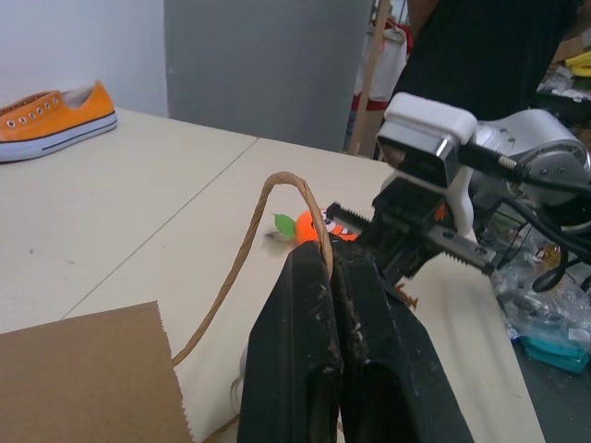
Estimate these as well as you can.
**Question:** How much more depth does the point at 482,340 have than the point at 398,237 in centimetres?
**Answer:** 12.6

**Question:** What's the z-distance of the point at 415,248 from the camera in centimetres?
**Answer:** 21.6

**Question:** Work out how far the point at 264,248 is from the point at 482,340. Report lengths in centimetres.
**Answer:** 23.6

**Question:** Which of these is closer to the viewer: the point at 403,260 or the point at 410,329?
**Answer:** point at 410,329

